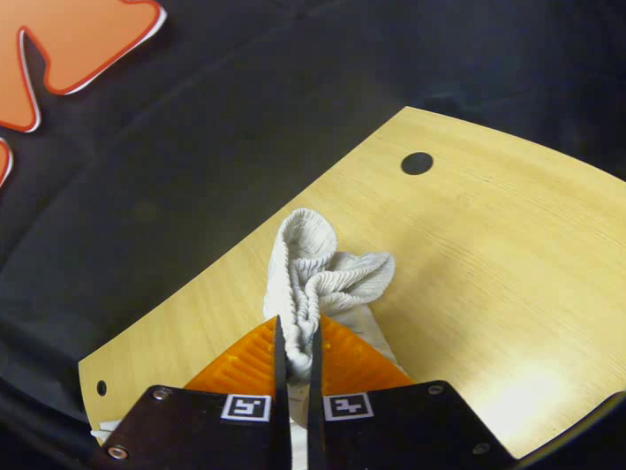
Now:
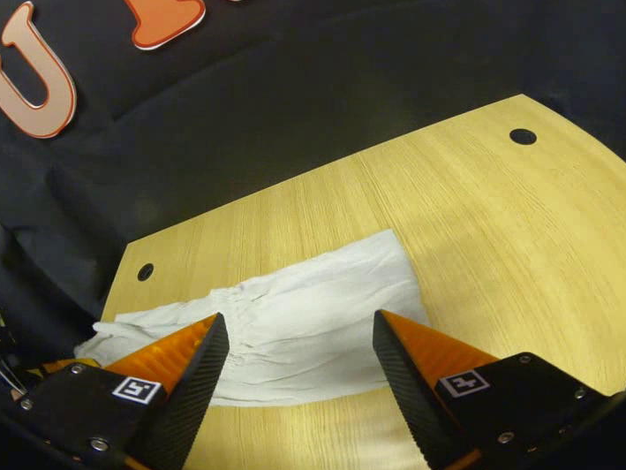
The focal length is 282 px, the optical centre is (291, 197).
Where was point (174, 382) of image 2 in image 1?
on the gripper
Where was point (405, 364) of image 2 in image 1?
on the gripper
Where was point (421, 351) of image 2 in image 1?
on the gripper
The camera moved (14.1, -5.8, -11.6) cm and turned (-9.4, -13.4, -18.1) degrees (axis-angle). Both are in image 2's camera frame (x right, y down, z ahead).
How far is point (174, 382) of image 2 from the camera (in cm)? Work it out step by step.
In image 1: it moves with the camera, so can't triangulate
Estimated depth ≈ 7.6 cm
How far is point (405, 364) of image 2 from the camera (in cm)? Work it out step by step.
In image 1: it moves with the camera, so can't triangulate
Estimated depth ≈ 8.8 cm
